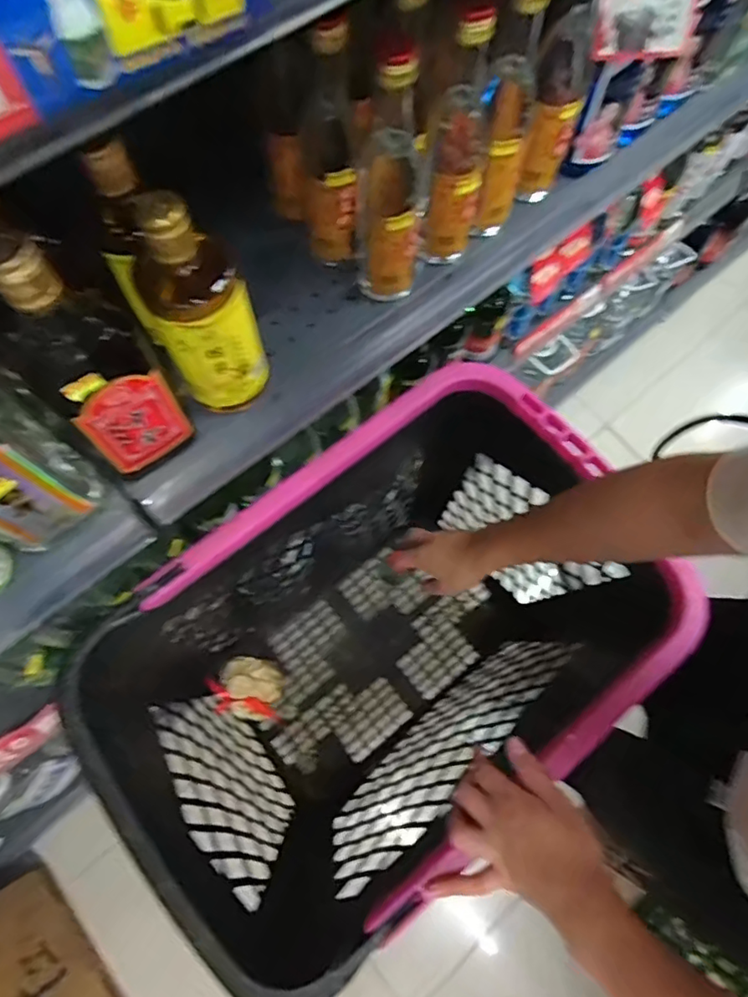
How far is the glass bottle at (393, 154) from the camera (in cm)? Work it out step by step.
Edge pixels: (390, 38), (388, 301)
True span ≈ 21.2 cm
Span in pixels = sqrt((390 - 388)^2 + (301 - 38)^2) = 263 px
Focal length ≈ 560 px
Distance = focal length * true span / span in pixels = 560 * 21.2 / 263 = 45.1 cm
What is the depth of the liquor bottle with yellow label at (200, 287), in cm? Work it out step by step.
Edge pixels: (143, 192), (250, 404)
True span ≈ 17.4 cm
Span in pixels = sqrt((250 - 143)^2 + (404 - 192)^2) = 237 px
Distance = focal length * true span / span in pixels = 560 * 17.4 / 237 = 41.1 cm
